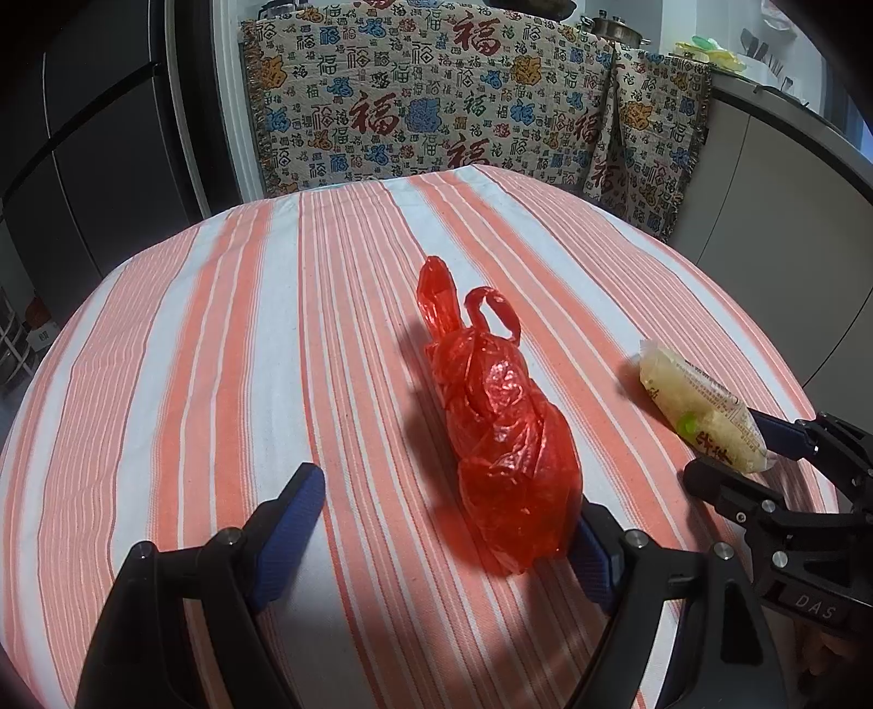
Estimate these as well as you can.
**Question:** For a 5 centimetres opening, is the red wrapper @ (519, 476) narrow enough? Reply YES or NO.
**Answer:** YES

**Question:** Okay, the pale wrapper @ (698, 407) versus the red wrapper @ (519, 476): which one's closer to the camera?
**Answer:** the red wrapper

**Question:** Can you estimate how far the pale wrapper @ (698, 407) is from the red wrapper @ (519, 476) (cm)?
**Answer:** 10.3 centimetres

